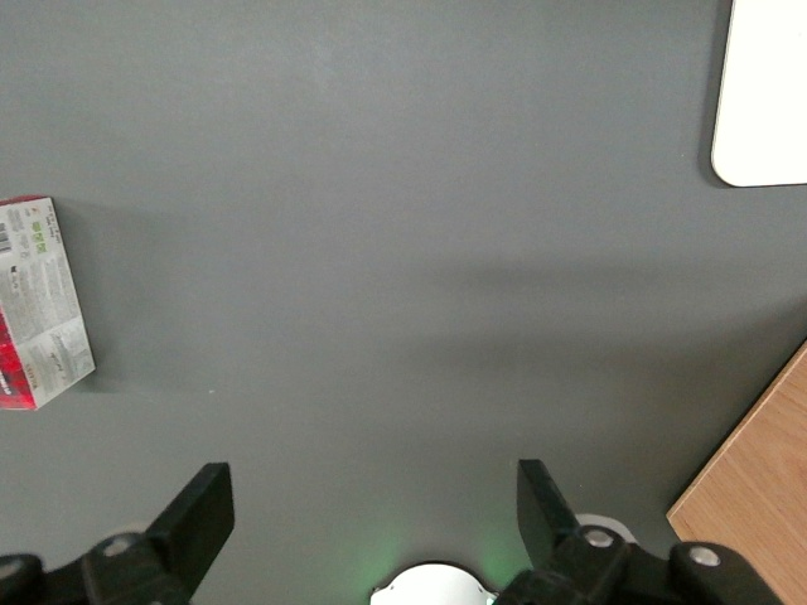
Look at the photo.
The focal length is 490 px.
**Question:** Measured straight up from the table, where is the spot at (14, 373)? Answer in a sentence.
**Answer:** It's 10.5 centimetres up.

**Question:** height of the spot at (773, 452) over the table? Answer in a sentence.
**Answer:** Its height is 7.0 centimetres.

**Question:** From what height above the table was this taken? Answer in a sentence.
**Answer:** It's 52.9 centimetres up.

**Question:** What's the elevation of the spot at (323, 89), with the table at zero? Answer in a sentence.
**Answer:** Its height is 0.0 centimetres.

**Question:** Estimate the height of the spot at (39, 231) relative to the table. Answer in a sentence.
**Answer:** Its height is 2.8 centimetres.

